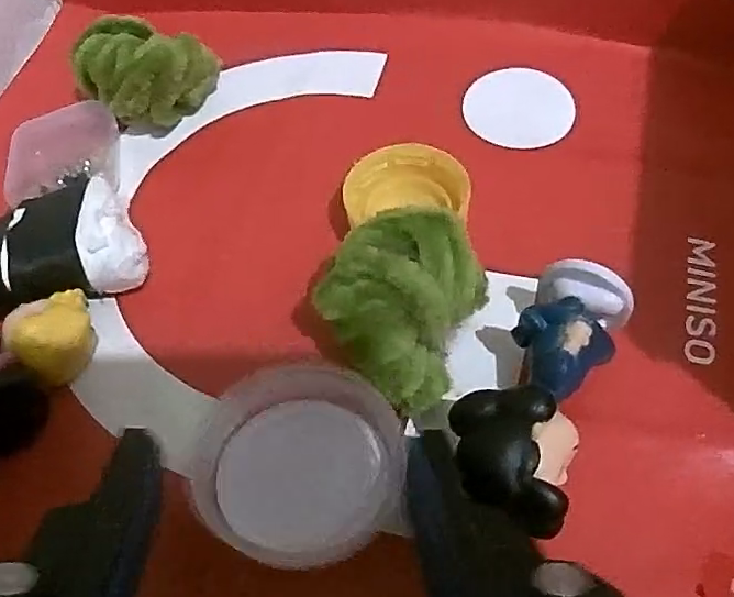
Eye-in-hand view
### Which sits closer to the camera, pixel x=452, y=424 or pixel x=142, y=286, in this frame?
Closer: pixel x=452, y=424

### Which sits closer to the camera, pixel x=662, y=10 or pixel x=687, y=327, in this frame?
Closer: pixel x=687, y=327

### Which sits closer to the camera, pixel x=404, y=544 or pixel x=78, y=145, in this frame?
Closer: pixel x=404, y=544

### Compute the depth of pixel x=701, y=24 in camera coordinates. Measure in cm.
Maybe 17.3 centimeters.

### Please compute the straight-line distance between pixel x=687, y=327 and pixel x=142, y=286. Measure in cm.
Best guess: 13.2 centimeters.

